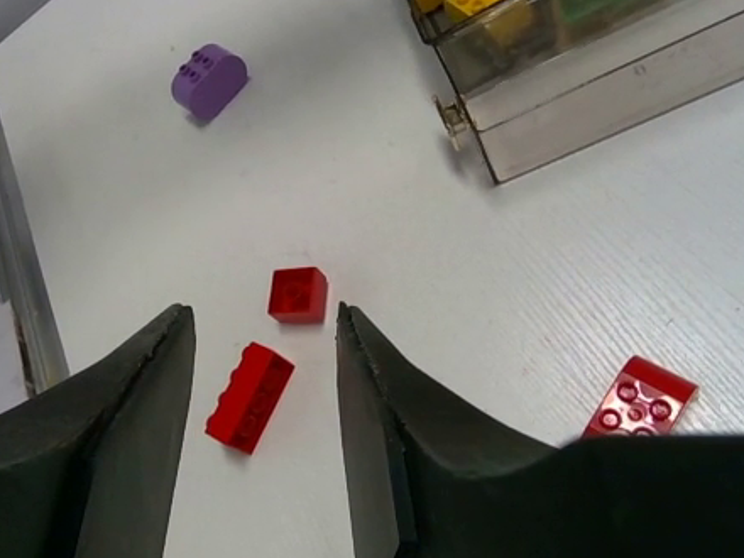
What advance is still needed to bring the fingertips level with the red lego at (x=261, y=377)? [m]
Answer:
0.117 m
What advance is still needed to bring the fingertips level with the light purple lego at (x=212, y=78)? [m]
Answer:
0.385 m
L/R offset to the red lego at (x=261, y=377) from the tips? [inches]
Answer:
0.6 in left
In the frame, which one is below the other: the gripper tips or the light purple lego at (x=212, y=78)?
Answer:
The gripper tips
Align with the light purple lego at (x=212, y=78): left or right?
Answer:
Left
